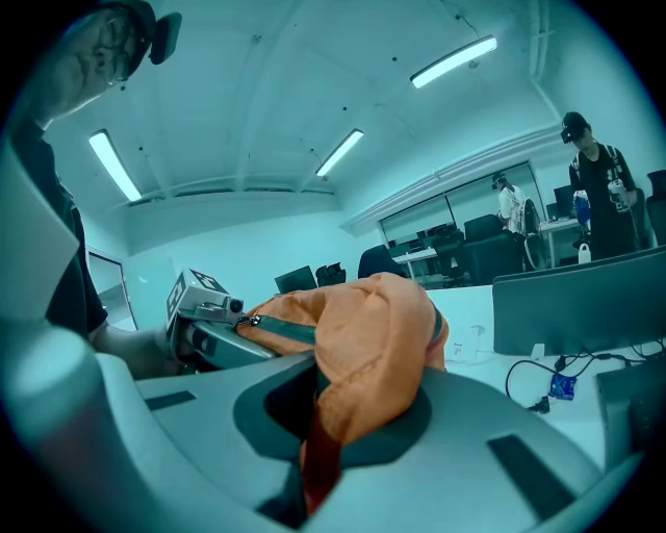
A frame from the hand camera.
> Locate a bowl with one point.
No bowl in view, so I can't say.
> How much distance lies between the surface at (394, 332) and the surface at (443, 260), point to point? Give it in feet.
Best guess: 9.2 feet.
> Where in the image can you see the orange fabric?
(374, 344)
